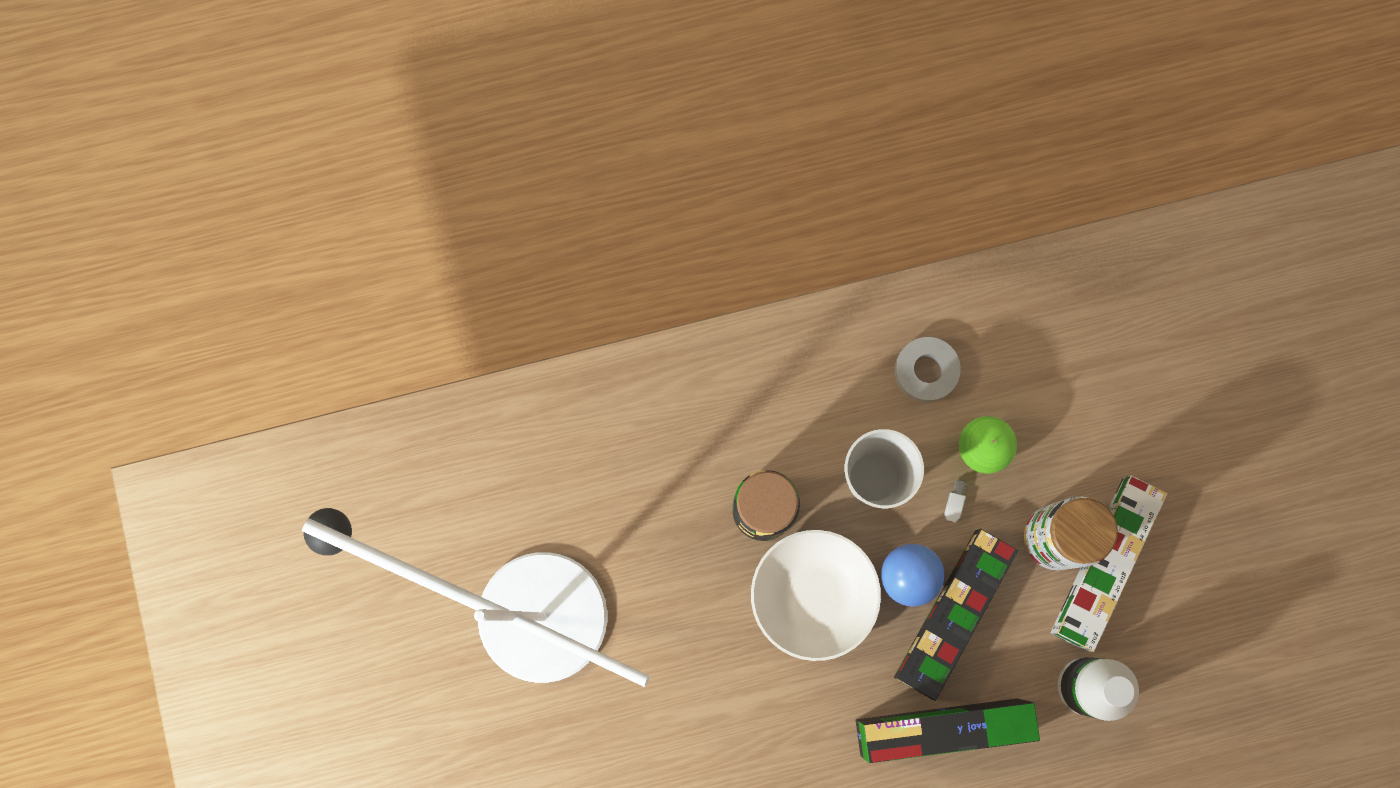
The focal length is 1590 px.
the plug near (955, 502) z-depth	1.7 meters
